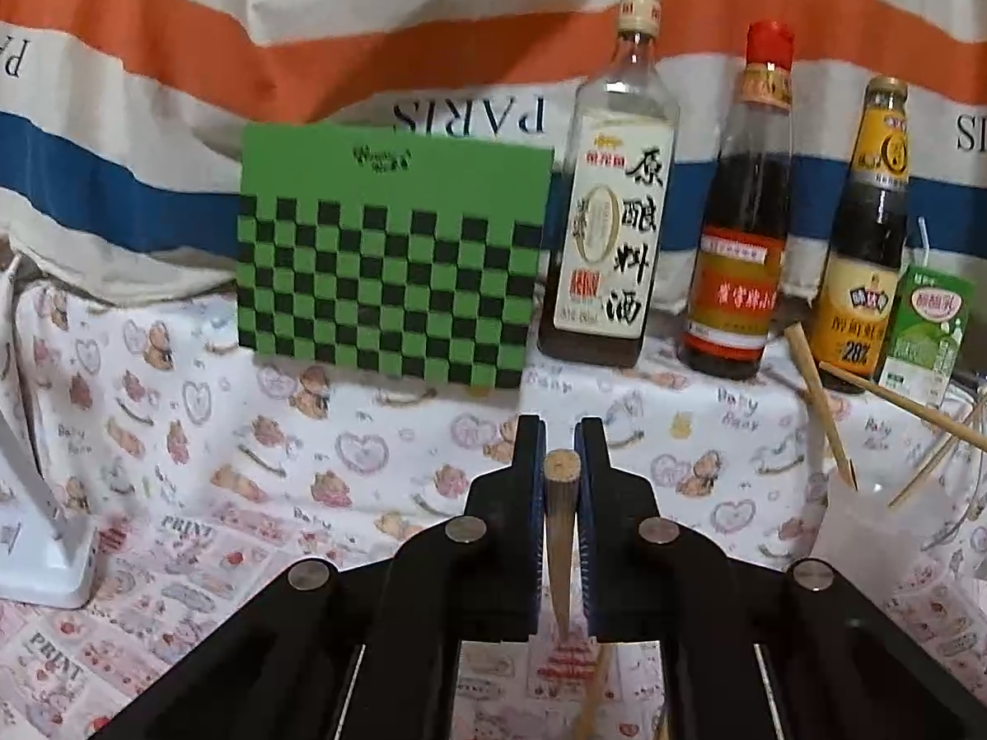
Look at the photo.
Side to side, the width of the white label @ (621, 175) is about 56 mm.
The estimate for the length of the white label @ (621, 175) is 140 mm.
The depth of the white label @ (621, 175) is 300 mm.
